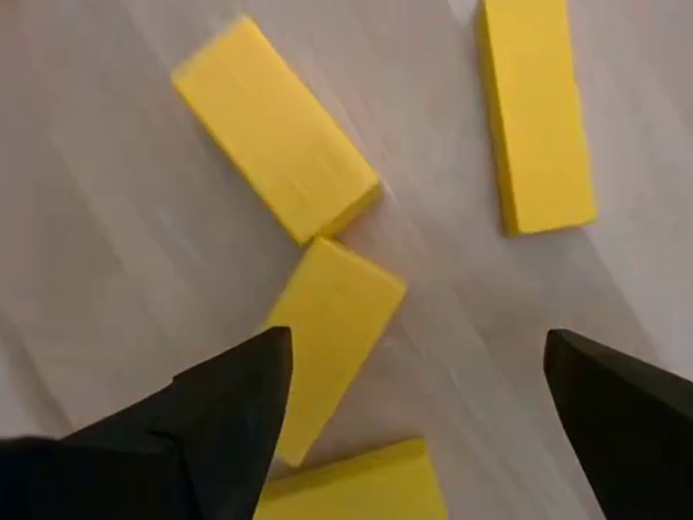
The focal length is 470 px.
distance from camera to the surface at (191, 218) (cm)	16.6
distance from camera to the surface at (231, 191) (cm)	16.5
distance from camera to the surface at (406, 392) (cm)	16.0
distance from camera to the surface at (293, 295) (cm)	13.3
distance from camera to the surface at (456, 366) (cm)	15.7
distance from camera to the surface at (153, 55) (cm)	16.7
